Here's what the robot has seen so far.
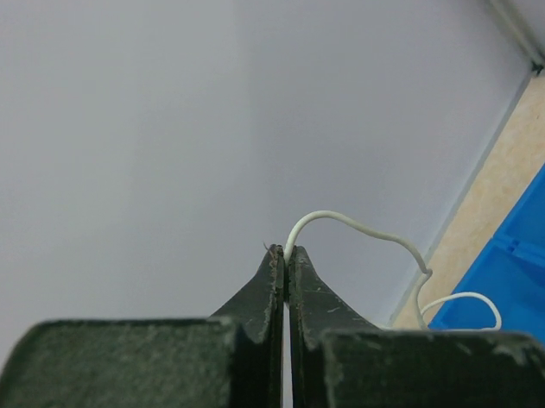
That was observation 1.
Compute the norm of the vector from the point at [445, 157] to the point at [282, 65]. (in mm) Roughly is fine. around 395 millimeters
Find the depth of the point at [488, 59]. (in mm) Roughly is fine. around 769 millimeters
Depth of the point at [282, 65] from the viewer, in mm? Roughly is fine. around 623 millimeters
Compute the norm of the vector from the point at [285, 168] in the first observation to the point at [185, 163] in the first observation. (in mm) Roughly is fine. around 169 millimeters
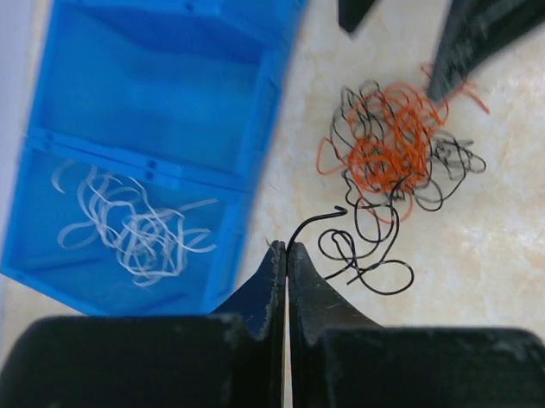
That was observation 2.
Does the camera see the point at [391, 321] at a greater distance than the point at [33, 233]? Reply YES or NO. NO
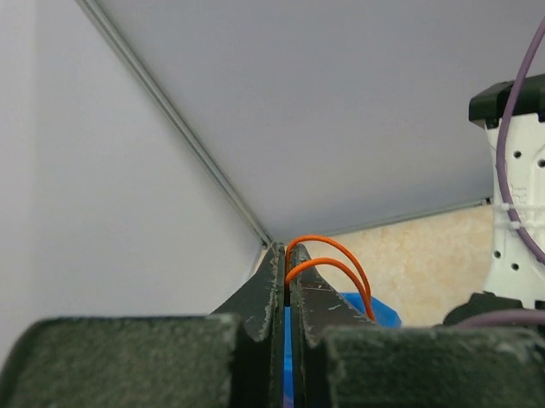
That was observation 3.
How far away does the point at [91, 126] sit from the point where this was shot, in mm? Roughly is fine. around 804 millimeters
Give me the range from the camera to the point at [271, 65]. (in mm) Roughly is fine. around 835 millimeters
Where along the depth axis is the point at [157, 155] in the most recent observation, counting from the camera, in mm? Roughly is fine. around 937 millimeters
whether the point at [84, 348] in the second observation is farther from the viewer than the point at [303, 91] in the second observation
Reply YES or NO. NO
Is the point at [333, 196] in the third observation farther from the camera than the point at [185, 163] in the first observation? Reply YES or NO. YES
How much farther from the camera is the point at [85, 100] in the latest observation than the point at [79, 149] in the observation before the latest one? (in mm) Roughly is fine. 437 millimeters
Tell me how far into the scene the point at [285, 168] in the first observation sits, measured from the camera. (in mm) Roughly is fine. around 647 millimeters
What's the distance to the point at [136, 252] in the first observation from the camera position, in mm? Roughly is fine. around 582 millimeters
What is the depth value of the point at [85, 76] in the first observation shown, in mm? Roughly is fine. around 531 millimeters
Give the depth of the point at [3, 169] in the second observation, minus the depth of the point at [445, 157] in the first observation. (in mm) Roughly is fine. -180 millimeters
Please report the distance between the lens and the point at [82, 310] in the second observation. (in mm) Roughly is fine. around 361 millimeters
